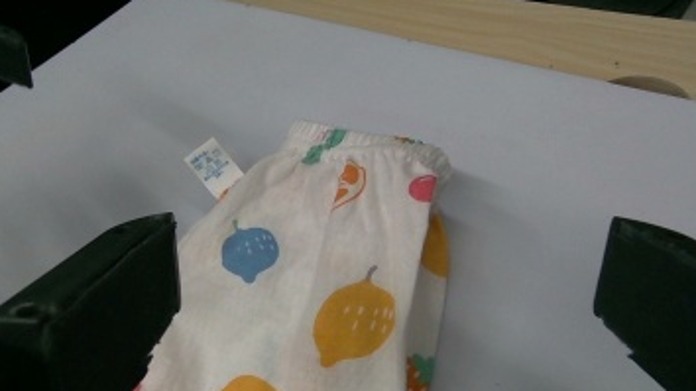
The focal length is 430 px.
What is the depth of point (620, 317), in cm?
7.9
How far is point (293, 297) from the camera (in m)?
0.193
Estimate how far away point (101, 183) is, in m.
0.312
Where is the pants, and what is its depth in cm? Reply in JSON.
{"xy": [321, 283], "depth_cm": 17.3}
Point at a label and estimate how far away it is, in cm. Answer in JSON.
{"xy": [215, 167], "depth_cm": 24.6}
